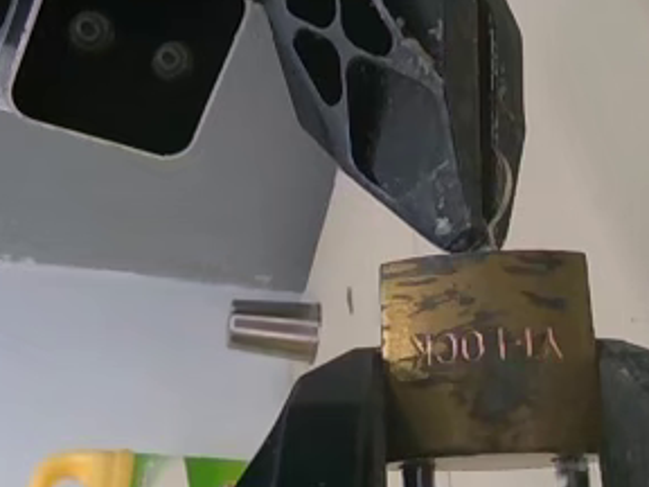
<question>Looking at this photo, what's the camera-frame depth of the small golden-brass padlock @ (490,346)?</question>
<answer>The camera is 9.5 centimeters from the small golden-brass padlock @ (490,346).</answer>
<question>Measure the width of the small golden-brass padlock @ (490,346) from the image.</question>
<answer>The small golden-brass padlock @ (490,346): about 2.2 centimeters.</answer>
